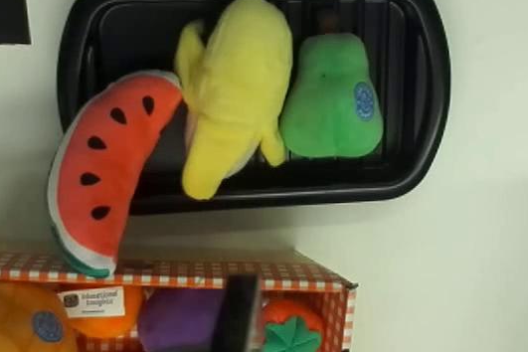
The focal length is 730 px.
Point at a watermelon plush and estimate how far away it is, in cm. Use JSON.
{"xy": [121, 120], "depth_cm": 42.6}
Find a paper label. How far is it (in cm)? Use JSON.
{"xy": [86, 302], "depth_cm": 46.7}
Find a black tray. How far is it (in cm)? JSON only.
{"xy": [130, 14], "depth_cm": 46.3}
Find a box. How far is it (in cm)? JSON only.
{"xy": [293, 274], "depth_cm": 45.9}
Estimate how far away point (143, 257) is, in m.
0.51
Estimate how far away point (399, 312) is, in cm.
57.7
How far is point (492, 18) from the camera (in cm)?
50.4
